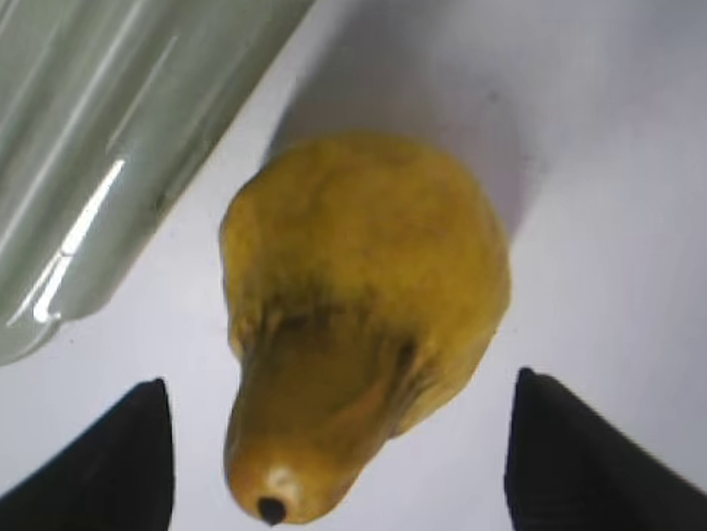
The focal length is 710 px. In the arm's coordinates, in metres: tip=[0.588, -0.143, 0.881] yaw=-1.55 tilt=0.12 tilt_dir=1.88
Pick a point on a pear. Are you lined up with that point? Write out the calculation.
Pear: at (372, 274)
Going straight down, the gripper lands at: (339, 422)
Offset right in the image: about 0.003 m
Offset up in the image: about 0.017 m
Image right, in the arm's axes = (cos(yaw), sin(yaw)) = (cos(-1.55), sin(-1.55)) = (0.021, -1.000)
Image up, in the arm's axes = (-sin(yaw), cos(yaw)) = (1.000, 0.021)
Move = offset right * image right + offset up * image up = 0.003 * (0.021, -1.000) + 0.017 * (1.000, 0.021) = (0.017, -0.003) m
New position = tip + move = (0.588, -0.143) + (0.017, -0.003) = (0.605, -0.146) m
Distance to move = sqrt(0.017^2 + (-0.003)^2) = 0.017 m
Lined up (within 0.02 m)? 0.017 < 0.02, so yes
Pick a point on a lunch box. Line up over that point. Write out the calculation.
Lunch box: at (37, 142)
Going straight down, the gripper lands at: (339, 422)
Offset right in the image: about -0.059 m
Offset up in the image: about 0.039 m
Image right, in the arm's axes = (cos(yaw), sin(yaw)) = (cos(-1.55), sin(-1.55)) = (0.021, -1.000)
Image up, in the arm's axes = (-sin(yaw), cos(yaw)) = (1.000, 0.021)
Move = offset right * image right + offset up * image up = -0.059 * (0.021, -1.000) + 0.039 * (1.000, 0.021) = (0.038, 0.060) m
New position = tip + move = (0.588, -0.143) + (0.038, 0.060) = (0.626, -0.083) m
Distance to move = sqrt(0.038^2 + 0.060^2) = 0.071 m
Lined up before the move (within 0.02 m)? 0.071 >= 0.02, so no
